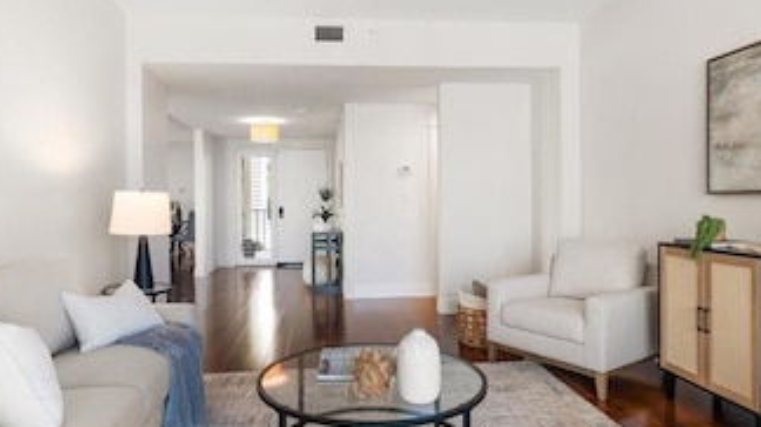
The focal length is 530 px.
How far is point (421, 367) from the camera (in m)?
1.980
